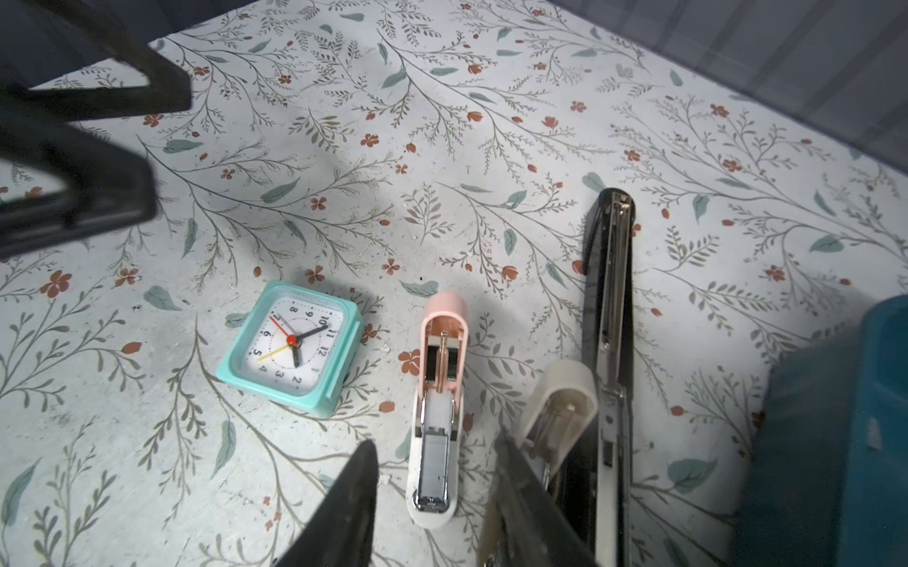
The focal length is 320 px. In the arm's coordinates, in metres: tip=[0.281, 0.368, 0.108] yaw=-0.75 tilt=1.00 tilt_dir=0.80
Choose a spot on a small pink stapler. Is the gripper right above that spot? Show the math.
Small pink stapler: pixel (433, 442)
Spot straight below the gripper: (428, 466)
Offset right in the image ≈ 0.002 m
Offset up in the image ≈ 0.011 m
Image right, in the arm's axes = (cos(yaw), sin(yaw)) = (cos(-0.75), sin(-0.75)) = (0.732, -0.682)
Image up, in the arm's axes = (-sin(yaw), cos(yaw)) = (0.682, 0.732)
Move = offset right × image right + offset up × image up = 0.002 × (0.732, -0.682) + 0.011 × (0.682, 0.732) = (0.009, 0.007) m
New position = tip + move = (0.281, 0.368) + (0.009, 0.007) = (0.290, 0.375) m
Length of the move = √(0.009² + 0.007²) = 0.011 m
Lined up (within 0.02 m)? 0.011 < 0.02, so yes
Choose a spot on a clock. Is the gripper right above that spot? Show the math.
Clock: pixel (288, 359)
Spot straight below the gripper: (428, 466)
Offset right in the image ≈ -0.080 m
Offset up in the image ≈ 0.050 m
Image right, in the arm's axes = (cos(yaw), sin(yaw)) = (cos(-0.75), sin(-0.75)) = (0.732, -0.682)
Image up, in the arm's axes = (-sin(yaw), cos(yaw)) = (0.682, 0.732)
Move = offset right × image right + offset up × image up = -0.080 × (0.732, -0.682) + 0.050 × (0.682, 0.732) = (-0.024, 0.091) m
New position = tip + move = (0.281, 0.368) + (-0.024, 0.091) = (0.257, 0.459) m
Length of the move = √((-0.024)² + 0.091²) = 0.094 m
Lined up (within 0.02 m)? 0.094 ≥ 0.02, so no
